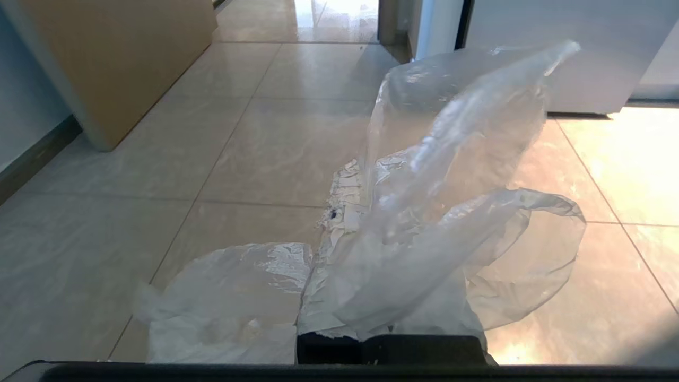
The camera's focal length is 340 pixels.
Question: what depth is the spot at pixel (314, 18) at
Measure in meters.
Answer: 2.198 meters

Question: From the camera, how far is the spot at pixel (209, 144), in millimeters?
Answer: 1245 millimeters

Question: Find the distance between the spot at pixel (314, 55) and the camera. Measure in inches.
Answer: 69.8 inches

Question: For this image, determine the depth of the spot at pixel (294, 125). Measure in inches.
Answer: 51.9 inches

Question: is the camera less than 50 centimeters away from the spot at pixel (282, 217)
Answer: Nope

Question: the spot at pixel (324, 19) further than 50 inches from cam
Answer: Yep

